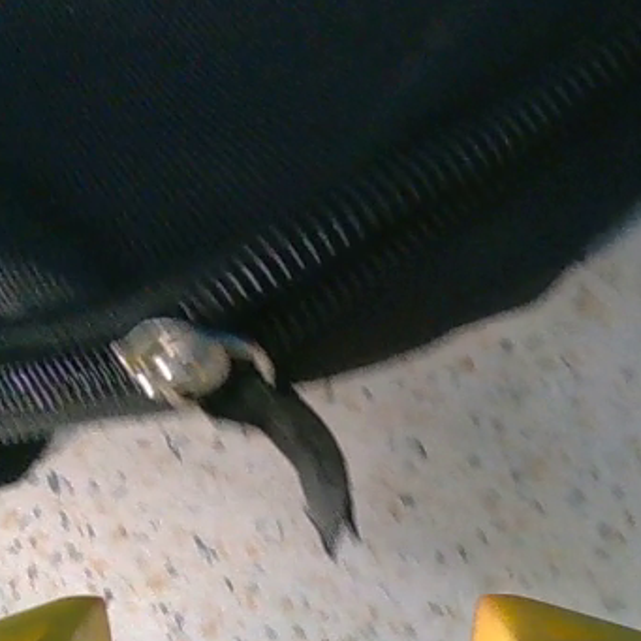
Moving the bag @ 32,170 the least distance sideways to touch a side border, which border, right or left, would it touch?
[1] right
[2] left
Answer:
2
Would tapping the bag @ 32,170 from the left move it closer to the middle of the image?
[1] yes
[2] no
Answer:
1
